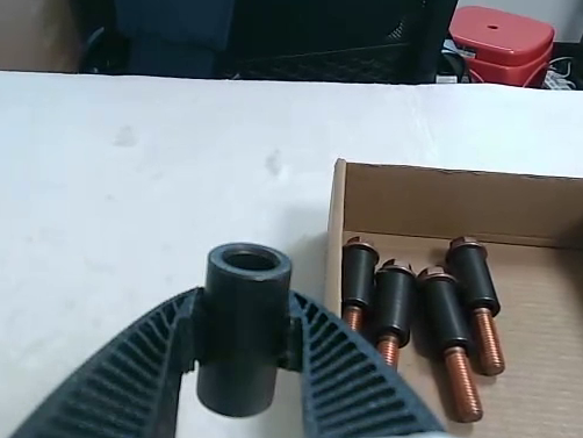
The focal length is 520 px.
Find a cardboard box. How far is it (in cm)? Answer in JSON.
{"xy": [533, 203], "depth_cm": 27.3}
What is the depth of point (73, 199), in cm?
32.9
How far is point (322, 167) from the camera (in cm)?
35.2
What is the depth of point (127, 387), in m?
0.096
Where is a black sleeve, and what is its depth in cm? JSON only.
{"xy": [245, 281], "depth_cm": 11.9}
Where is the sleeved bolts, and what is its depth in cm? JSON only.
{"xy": [393, 304], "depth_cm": 24.1}
